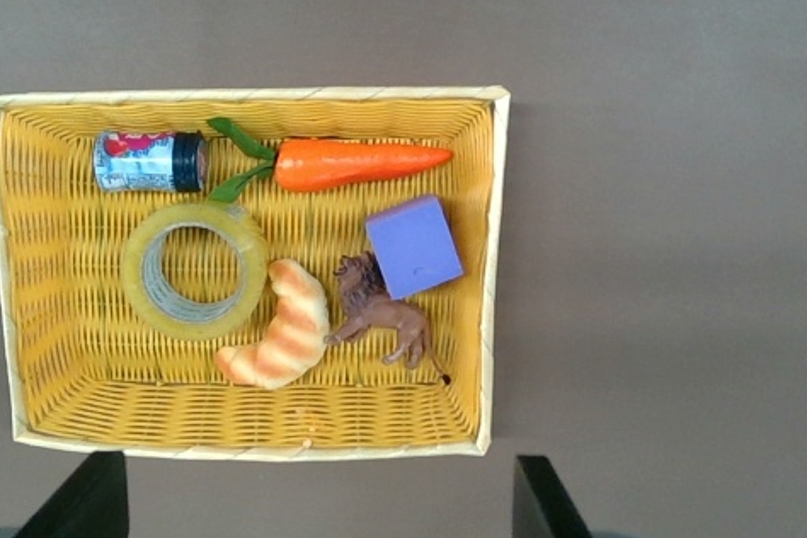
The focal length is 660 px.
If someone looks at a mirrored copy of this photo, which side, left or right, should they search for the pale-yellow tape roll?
Right
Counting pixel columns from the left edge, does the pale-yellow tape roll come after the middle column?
No
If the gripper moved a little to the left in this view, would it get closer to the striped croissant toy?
Yes
